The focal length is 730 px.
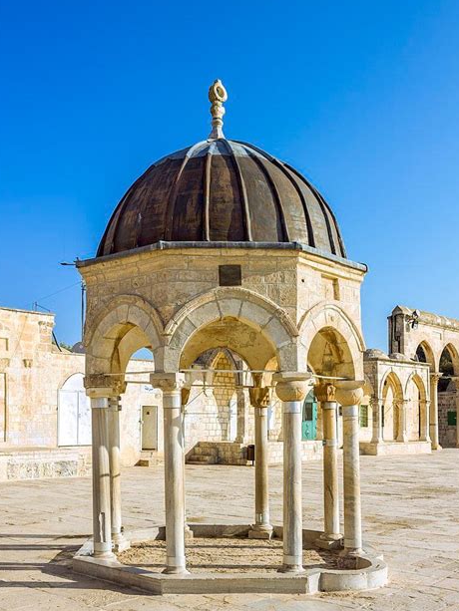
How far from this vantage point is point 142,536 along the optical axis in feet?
32.0

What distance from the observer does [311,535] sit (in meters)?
9.63

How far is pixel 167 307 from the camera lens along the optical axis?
788 centimetres

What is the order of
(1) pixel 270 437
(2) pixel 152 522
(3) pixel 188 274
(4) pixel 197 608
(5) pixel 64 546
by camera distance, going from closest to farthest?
(4) pixel 197 608 < (3) pixel 188 274 < (5) pixel 64 546 < (2) pixel 152 522 < (1) pixel 270 437

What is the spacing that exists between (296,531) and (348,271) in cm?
317

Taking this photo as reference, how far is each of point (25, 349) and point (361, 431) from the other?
16.1m

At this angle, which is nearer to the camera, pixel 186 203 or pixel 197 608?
pixel 197 608

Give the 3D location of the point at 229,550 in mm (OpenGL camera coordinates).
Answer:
(6, -3118, -9309)

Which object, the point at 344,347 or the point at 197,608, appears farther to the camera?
the point at 344,347

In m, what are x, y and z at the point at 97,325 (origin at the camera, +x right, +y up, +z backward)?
(-1.58, -0.24, -8.77)

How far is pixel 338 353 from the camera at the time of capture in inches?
352

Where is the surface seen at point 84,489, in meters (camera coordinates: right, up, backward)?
(-3.36, -4.28, -16.97)

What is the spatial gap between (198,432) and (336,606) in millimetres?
19392

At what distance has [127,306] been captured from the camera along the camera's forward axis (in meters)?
8.38

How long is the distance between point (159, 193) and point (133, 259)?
0.83 metres

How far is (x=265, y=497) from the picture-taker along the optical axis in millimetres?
10348

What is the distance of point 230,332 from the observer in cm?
1056

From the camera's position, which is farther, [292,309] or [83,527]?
[83,527]

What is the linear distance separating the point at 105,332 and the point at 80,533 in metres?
4.04

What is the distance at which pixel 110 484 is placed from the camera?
29.1 ft

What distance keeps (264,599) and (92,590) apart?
1783mm

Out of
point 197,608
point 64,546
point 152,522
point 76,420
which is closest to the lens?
point 197,608

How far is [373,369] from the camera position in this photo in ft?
97.1
